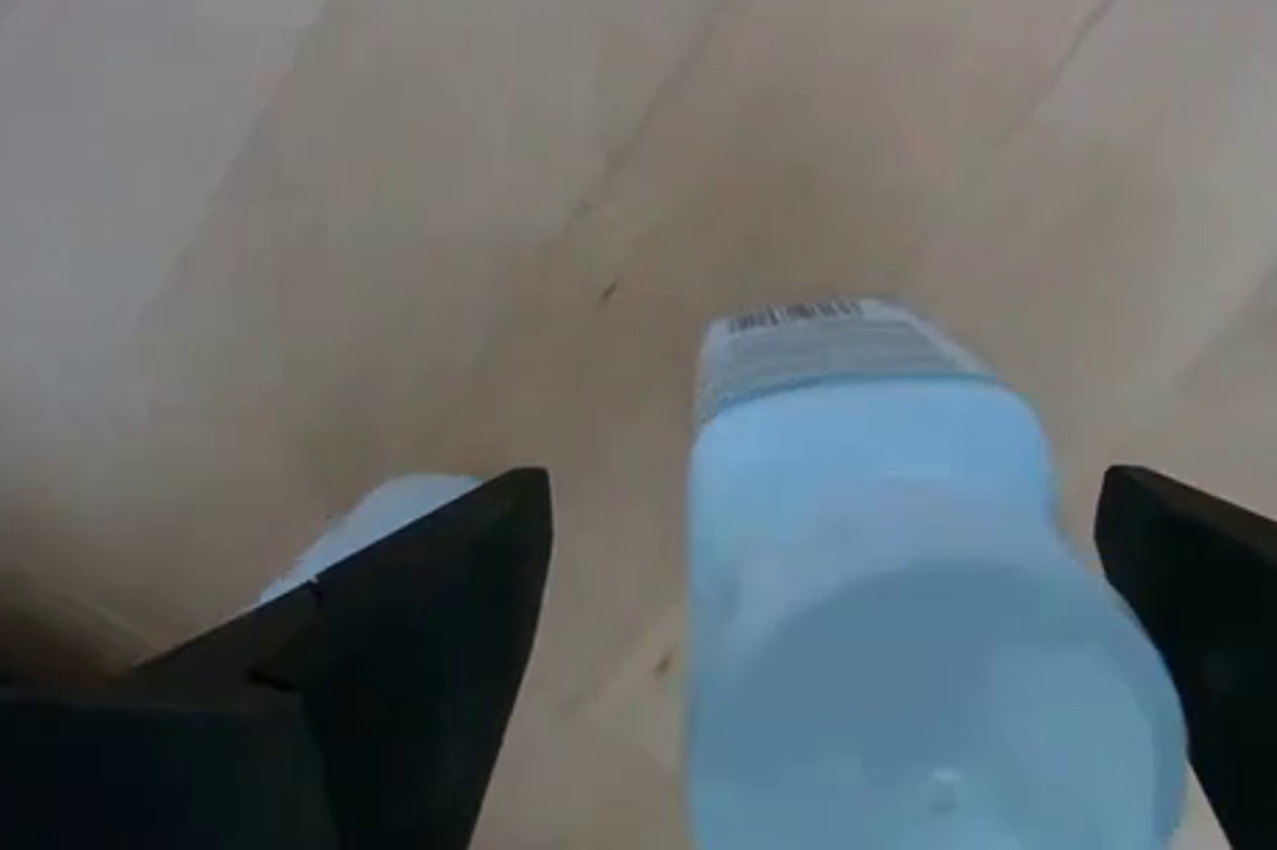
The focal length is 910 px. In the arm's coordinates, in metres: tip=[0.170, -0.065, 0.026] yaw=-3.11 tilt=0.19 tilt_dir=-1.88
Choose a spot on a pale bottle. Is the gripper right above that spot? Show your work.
Pale bottle: pixel (907, 600)
Where the gripper would land: (819, 515)
Gap right in the picture ~ -0.001 m
Gap up in the picture ~ 0.010 m, ignoring height (the point only appears below the landing spot because of the viewpoint)
Picture right, in the arm's axes = (cos(yaw), sin(yaw)) = (cos(-3.11), sin(-3.11)) = (-1.000, -0.032)
Picture up, in the arm's axes = (-sin(yaw), cos(yaw)) = (0.032, -1.000)
Move = gap right * picture right + gap up * picture up = -0.001 * (-1.000, -0.032) + 0.010 * (0.032, -1.000) = (0.001, -0.010) m
New position = tip + move = (0.170, -0.065) + (0.001, -0.010) = (0.171, -0.075) m
Length of the move = sqrt(0.001**2 + (-0.010)**2) = 0.010 m
Lined up (within 0.02 m)? 0.010 < 0.02, so yes
